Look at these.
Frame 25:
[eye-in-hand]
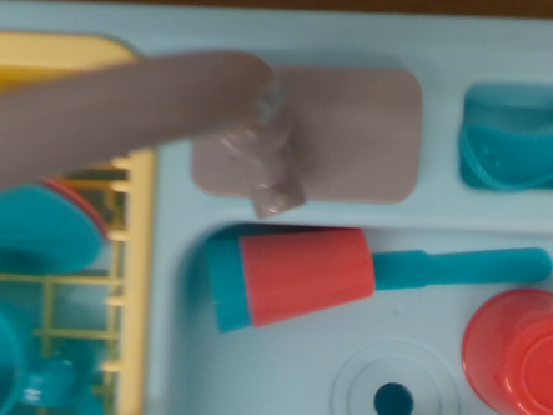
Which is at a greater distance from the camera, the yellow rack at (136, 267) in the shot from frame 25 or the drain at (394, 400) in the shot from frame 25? the drain
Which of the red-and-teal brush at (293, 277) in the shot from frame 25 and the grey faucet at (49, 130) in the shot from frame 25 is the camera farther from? the red-and-teal brush
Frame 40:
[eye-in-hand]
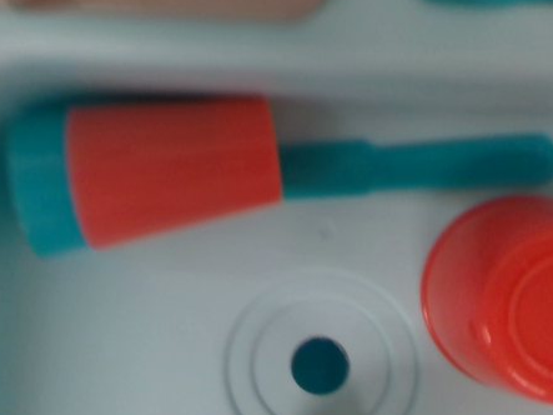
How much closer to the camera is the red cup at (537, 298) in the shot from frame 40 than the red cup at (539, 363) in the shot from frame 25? 12.1 centimetres
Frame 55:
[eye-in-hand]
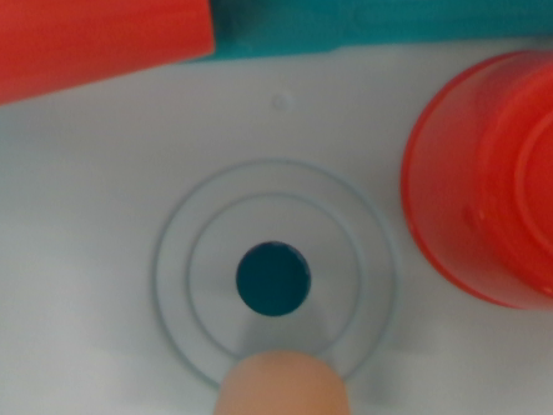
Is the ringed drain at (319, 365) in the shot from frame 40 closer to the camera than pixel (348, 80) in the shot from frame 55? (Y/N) N
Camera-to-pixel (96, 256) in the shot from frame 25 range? roughly 31.7 centimetres
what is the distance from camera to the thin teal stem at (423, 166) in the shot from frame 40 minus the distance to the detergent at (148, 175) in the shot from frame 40 roughly 3.4 centimetres
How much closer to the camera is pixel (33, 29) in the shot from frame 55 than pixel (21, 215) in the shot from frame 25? 15.8 centimetres
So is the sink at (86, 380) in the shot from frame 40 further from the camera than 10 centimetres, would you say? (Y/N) Y
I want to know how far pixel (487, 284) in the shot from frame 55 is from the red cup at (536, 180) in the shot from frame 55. roughly 2.9 centimetres
